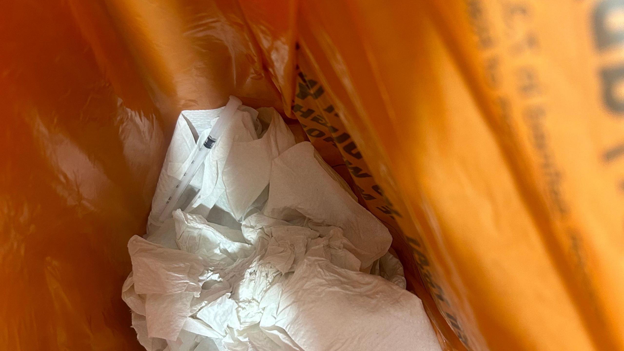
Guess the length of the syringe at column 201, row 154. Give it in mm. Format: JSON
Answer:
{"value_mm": 110}
